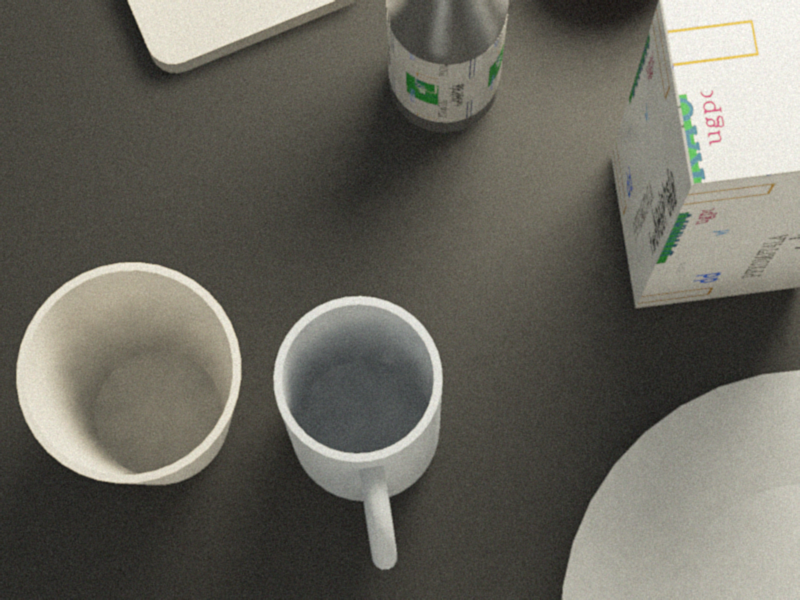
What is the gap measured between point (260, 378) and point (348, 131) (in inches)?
4.80

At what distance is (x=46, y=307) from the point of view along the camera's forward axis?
0.815 m

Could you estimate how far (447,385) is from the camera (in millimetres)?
907

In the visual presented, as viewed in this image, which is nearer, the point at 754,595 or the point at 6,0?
the point at 754,595

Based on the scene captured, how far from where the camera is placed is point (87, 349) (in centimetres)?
86.9

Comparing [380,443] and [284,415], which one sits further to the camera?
[380,443]

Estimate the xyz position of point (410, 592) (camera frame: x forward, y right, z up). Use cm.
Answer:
(88.6, 0.5, -12.8)

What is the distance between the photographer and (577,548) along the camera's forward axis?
0.869 meters

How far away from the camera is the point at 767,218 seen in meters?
0.786

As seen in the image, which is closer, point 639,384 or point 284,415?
point 284,415

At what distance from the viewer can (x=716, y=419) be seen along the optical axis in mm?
885

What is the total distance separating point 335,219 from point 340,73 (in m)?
0.070

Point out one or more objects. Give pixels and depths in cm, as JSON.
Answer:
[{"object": "cup", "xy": [130, 375], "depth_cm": 90.5}]

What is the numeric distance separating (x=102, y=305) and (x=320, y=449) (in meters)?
0.123

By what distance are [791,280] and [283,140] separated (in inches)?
9.39

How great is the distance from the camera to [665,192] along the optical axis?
2.583 feet

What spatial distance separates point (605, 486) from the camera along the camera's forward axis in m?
0.875

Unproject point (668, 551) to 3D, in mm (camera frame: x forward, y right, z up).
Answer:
(883, 117, -109)
